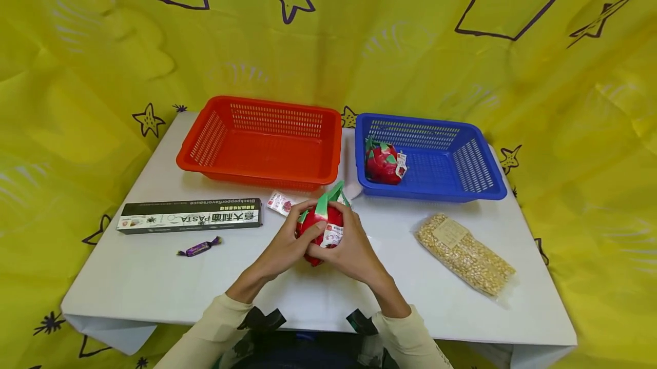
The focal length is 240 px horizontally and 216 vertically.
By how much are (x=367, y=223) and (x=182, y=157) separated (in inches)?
17.90

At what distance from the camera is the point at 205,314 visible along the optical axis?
13.84 inches

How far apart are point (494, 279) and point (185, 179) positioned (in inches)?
29.53

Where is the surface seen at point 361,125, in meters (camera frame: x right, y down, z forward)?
(0.096, -0.171, 0.628)

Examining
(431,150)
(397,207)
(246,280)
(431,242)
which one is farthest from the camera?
(431,150)

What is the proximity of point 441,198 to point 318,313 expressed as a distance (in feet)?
1.428

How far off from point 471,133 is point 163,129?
87.9 centimetres

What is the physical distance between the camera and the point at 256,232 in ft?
1.801

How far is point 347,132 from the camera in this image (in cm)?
75.1

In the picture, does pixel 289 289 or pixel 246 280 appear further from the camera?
pixel 289 289

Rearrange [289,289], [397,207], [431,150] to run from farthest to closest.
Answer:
[431,150] > [397,207] > [289,289]

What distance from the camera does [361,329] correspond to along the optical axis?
0.385 m

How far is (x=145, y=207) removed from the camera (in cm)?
52.0

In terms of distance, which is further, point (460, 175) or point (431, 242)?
point (460, 175)

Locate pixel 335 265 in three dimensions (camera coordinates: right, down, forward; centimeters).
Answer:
(1.7, 14.0, 37.8)

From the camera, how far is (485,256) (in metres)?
0.527

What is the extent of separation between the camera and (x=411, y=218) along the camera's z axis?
1.972ft

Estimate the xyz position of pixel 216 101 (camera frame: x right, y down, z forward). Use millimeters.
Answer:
(-278, -239, 627)

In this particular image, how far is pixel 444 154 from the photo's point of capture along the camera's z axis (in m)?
0.725

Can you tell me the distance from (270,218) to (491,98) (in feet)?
2.165

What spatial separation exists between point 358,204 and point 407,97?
342 mm

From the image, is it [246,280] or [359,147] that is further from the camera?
[359,147]

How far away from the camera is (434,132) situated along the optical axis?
0.709 meters
